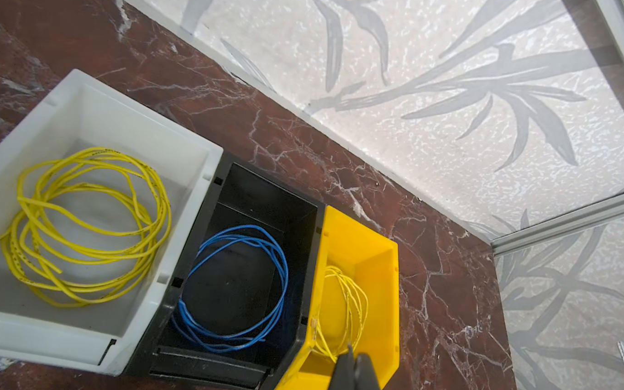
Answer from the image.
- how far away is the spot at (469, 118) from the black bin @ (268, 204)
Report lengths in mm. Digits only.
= 376
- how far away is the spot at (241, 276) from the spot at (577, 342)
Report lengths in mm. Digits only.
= 678
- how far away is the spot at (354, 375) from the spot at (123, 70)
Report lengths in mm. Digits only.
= 407
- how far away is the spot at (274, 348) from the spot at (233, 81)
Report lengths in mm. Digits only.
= 337
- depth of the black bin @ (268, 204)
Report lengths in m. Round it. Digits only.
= 0.36
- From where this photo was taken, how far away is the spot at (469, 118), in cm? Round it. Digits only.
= 50
